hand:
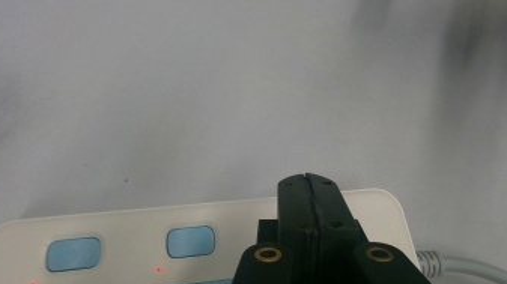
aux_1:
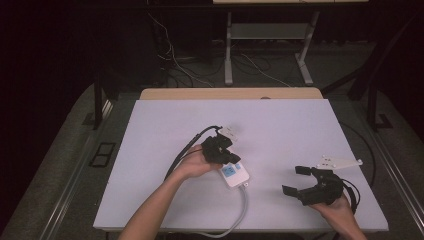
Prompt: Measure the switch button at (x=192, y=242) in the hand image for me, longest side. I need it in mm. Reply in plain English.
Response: Approximately 18mm.

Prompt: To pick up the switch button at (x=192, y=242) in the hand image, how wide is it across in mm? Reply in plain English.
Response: 11mm or so.

